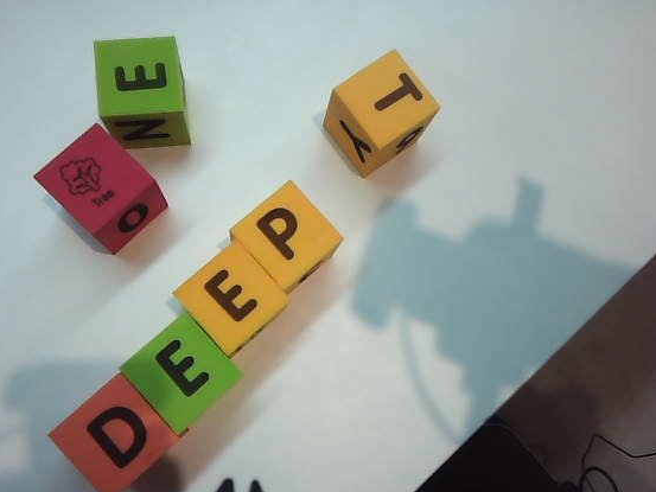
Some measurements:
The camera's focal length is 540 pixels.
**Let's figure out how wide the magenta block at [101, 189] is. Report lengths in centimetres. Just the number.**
6.8

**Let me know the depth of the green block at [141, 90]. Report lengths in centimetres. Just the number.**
33.5

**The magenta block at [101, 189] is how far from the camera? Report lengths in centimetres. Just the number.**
32.2

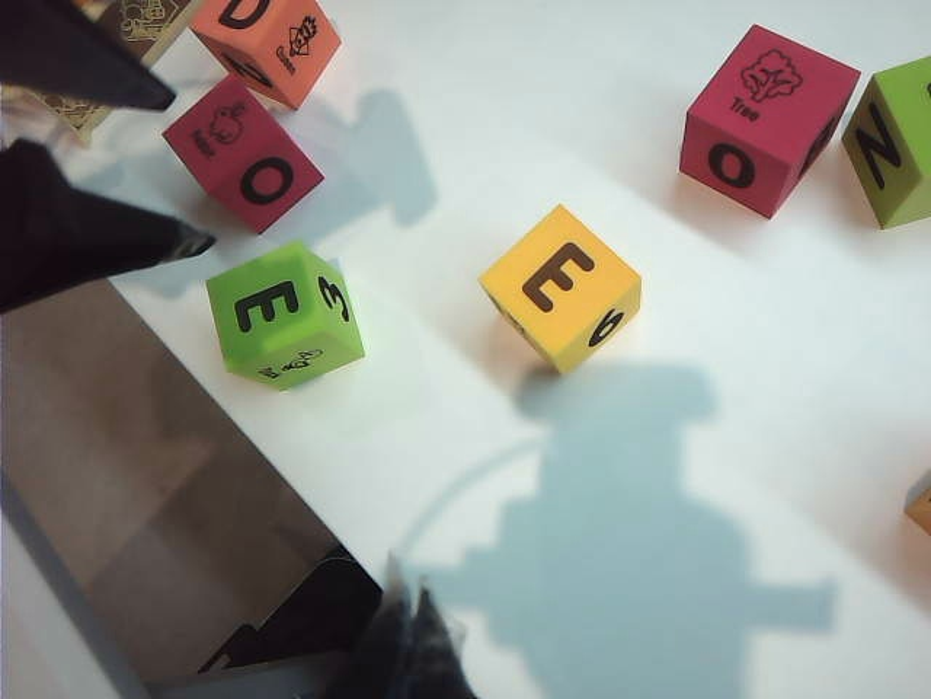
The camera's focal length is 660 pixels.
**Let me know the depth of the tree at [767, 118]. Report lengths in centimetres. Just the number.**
27.7

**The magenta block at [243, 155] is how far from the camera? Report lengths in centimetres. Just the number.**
33.8

